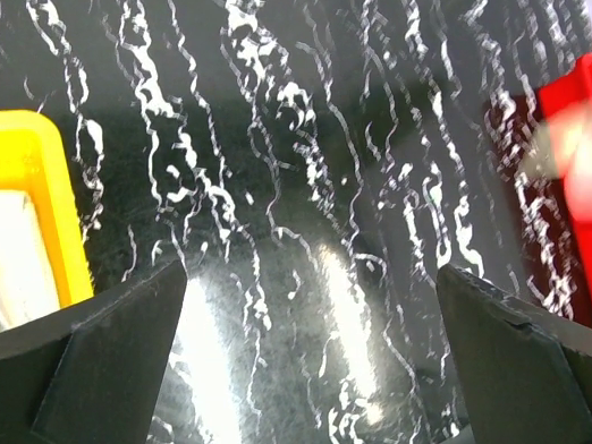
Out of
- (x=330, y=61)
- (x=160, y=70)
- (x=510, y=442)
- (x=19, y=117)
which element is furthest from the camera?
(x=330, y=61)

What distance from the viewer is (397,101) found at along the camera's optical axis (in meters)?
0.487

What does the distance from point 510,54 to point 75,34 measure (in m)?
0.529

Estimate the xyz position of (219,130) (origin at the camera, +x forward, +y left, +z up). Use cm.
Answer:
(39.4, 6.7, 8.1)

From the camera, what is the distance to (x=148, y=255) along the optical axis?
1.166ft

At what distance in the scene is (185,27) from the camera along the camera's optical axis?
1.291ft

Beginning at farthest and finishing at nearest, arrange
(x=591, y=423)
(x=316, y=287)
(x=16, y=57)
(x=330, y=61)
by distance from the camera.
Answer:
(x=330, y=61) > (x=316, y=287) > (x=16, y=57) > (x=591, y=423)

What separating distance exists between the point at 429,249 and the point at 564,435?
41.9cm

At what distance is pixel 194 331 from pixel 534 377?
1.031 ft

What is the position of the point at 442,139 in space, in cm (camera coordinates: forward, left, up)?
(50.9, -17.2, 9.6)

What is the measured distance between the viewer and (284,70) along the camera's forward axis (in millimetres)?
430

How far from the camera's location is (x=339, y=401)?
1.344ft

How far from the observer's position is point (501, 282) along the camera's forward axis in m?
0.519

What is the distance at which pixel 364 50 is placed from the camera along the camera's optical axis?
47.7 cm

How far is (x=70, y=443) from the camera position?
0.276 feet

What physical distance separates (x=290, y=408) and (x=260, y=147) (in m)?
0.234

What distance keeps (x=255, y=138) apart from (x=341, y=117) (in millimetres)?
100

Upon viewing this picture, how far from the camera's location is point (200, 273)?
37.1cm

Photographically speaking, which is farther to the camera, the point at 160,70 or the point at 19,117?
the point at 160,70

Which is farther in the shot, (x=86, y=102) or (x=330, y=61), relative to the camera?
(x=330, y=61)

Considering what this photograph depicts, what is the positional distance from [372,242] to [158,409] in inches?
9.60

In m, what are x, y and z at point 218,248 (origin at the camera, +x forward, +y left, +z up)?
(0.380, 0.066, -0.023)

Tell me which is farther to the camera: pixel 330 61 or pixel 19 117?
pixel 330 61
